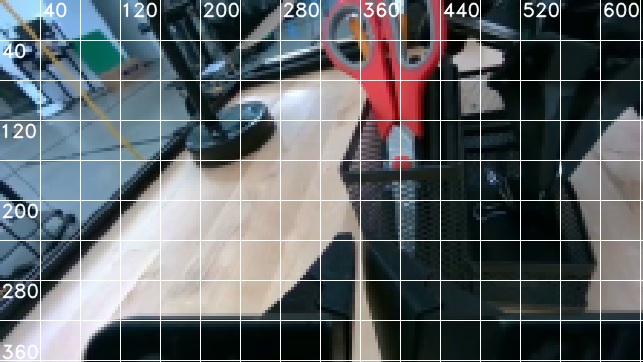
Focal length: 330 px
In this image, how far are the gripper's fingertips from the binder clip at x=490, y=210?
~0.158m
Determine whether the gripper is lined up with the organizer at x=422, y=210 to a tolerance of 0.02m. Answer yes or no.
no
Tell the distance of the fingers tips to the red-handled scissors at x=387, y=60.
~0.123m
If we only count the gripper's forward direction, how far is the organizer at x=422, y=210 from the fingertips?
~0.043m
